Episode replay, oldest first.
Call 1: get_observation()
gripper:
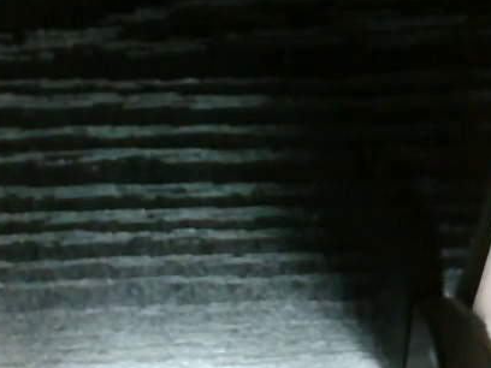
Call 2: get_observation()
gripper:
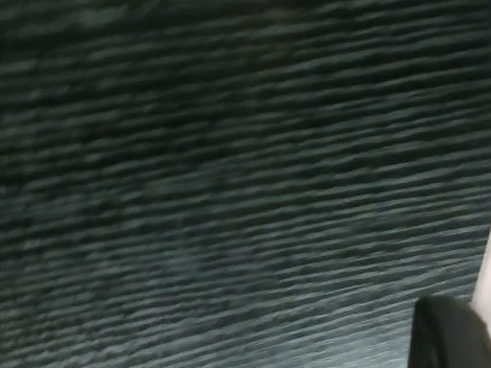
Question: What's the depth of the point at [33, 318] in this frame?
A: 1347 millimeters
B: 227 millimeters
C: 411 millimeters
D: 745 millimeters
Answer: B

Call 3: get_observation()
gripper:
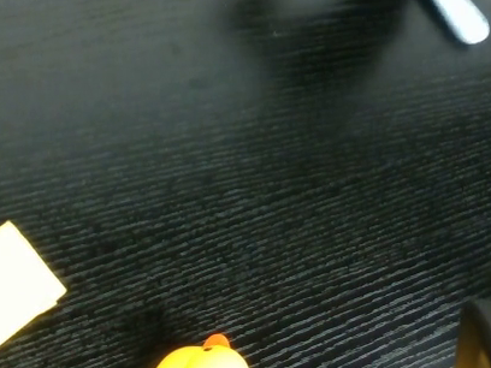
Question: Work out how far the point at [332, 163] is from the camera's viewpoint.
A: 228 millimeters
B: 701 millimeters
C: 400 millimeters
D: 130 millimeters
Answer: C

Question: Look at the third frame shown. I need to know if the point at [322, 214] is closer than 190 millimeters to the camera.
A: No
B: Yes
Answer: A

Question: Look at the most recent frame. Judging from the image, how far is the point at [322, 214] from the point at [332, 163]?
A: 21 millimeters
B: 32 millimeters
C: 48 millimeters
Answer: B

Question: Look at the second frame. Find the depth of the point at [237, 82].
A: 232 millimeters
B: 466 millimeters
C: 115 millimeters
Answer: A

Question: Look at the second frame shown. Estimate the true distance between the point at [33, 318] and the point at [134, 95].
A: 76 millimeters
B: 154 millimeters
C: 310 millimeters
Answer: A

